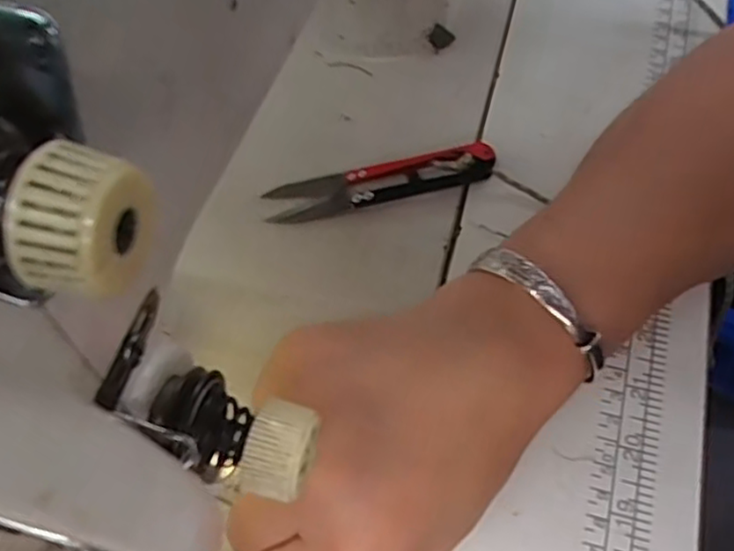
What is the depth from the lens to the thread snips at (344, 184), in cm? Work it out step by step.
Opposite edges: (268, 218), (494, 166)
Physical span parallel to the image plane ≈ 10.7 cm
Span in the image = √((494 − 268)² + (218 − 166)²) = 232 px
Focal length ≈ 690 px
Distance = focal length × physical span / span in the image = 690 × 10.7 / 232 = 31.8 cm
